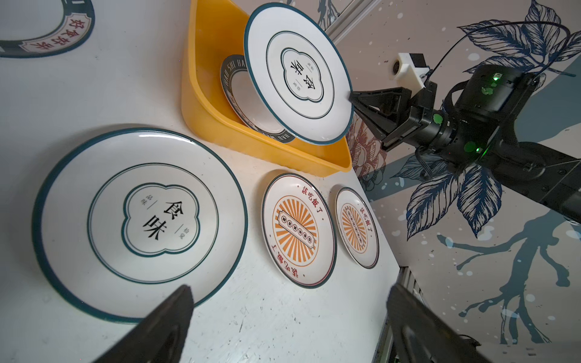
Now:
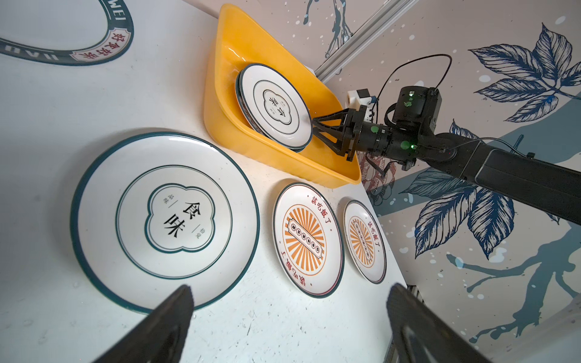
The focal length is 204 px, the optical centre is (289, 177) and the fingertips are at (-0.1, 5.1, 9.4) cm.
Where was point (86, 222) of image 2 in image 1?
[52, 232]
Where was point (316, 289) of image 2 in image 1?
[308, 280]
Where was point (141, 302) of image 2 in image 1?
[121, 311]
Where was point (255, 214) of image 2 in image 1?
[243, 208]
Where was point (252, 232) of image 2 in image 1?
[240, 227]
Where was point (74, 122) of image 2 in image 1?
[31, 121]
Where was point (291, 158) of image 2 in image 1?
[279, 149]
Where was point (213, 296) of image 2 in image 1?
[201, 297]
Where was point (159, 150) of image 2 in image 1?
[132, 148]
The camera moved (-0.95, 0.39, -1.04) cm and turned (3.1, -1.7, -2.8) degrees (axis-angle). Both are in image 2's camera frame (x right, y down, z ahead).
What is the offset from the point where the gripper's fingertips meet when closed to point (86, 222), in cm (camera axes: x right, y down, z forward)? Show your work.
Match in image 1: (52, 232)
Lens distortion: small
Corrected for the turn = (52, 232) rotated by (-3.1, 1.7, 2.8) degrees = (60, 231)
Shift in x = 60 - 86 = -26 px
Pixels from centre = 60 - 289 = -229 px
Depth = (focal length × move right - pixels from centre × move ahead) / shift = (204 × (-0.95) - (-229) × (-1.04)) / (-26) = (-193.8 - 238.16) / (-26) = -431.96 / (-26) = 16.6 cm
Right of the camera ≈ -16.6 cm
Down from the camera ≈ 3.5 cm
From the fingertips = (right, down, depth) - fingertips = (-16.6, 3.5, 16.6) - (-0.1, 5.1, 9.4) = (-16.5, -1.6, 7.2) cm
If I closed now, would that point be between the fingertips? no
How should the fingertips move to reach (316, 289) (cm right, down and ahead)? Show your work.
Match in image 1: (308, 280)
Lens distortion: small
Corrected for the turn = (308, 280) rotated by (-3.1, 1.7, 2.8) degrees = (309, 296)
Shift in x = 309 - 316 = -7 px, too small to triangulate
Depth ≈ 31.4 cm
Right of the camera ≈ 4.1 cm
Down from the camera ≈ 16.2 cm
From the fingertips = (right, down, depth) - fingertips = (4.1, 16.2, 31.4) - (-0.1, 5.1, 9.4) = (4.2, 11.1, 22.0) cm
If I closed now, would that point be between the fingertips? no
